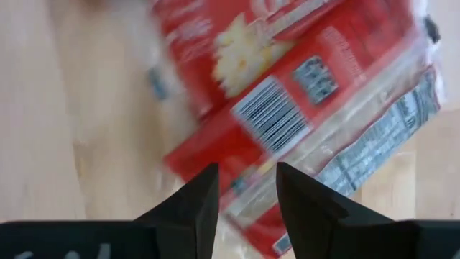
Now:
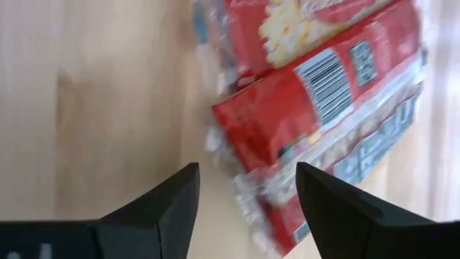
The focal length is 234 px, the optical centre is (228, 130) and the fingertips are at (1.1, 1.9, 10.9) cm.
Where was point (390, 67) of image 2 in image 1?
[361, 69]
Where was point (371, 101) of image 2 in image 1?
[337, 114]
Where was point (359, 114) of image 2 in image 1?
[319, 133]
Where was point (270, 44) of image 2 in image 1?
[227, 83]
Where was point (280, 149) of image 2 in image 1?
[231, 182]
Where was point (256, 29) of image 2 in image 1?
[208, 77]
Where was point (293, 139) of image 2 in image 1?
[241, 172]
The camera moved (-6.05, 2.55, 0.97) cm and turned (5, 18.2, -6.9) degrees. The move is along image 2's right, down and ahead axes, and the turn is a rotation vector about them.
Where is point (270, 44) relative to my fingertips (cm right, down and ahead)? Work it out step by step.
Same point in image 1: (227, 83)
Lens distortion: small
With the camera's turn undone = (227, 83) rotated by (-5, -18.2, 6.9) degrees = (155, 98)
Shift in x = 155 - 270 = -115 px
Pixels from centre = 155 - 228 = -73 px
Depth = (focal length · move right - pixels from centre · move ahead) / shift = (234 · (-6.05) - (-73) · 0.97) / (-115) = (-1415.7 - (-70.81)) / (-115) = -1344.89 / (-115) = 11.7 cm
Right of the camera = (x - centre x) · depth / focal length = (270 - 228) · 11.7 / 234 = 2.1 cm
Down from the camera = (y - centre y) · depth / focal length = (44 - 130) · 11.7 / 234 = -4.3 cm
Offset = (right, down, depth) - fingertips = (2.1, -4.3, 11.7) - (1.1, 1.9, 10.9) = (1.0, -6.2, 0.8) cm
If I closed now, would that point be between the fingertips? no
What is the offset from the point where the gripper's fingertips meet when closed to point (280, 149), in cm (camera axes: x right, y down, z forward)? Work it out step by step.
Same point in image 1: (231, 182)
Lens distortion: small
With the camera's turn undone = (231, 182) rotated by (-5, -18.2, 6.9) degrees = (145, 203)
Shift in x = 145 - 280 = -135 px
Pixels from centre = 145 - 228 = -83 px
Depth = (focal length · move right - pixels from centre · move ahead) / shift = (234 · (-6.05) - (-83) · 0.97) / (-135) = (-1415.7 - (-80.51)) / (-135) = -1335.19 / (-135) = 9.9 cm
Right of the camera = (x - centre x) · depth / focal length = (280 - 228) · 9.9 / 234 = 2.2 cm
Down from the camera = (y - centre y) · depth / focal length = (149 - 130) · 9.9 / 234 = 0.8 cm
Offset = (right, down, depth) - fingertips = (2.2, 0.8, 9.9) - (1.1, 1.9, 10.9) = (1.1, -1.1, -1.0) cm
If I closed now, would that point be between the fingertips? maybe
